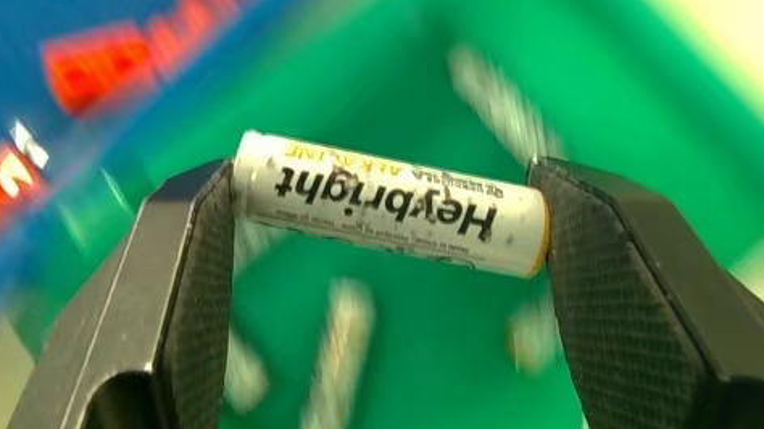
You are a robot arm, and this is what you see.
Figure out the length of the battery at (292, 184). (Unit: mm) Approximately 48 millimeters.
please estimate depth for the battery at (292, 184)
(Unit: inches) The depth is 3.8 inches.
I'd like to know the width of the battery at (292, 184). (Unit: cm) I'd say 1.3 centimeters.
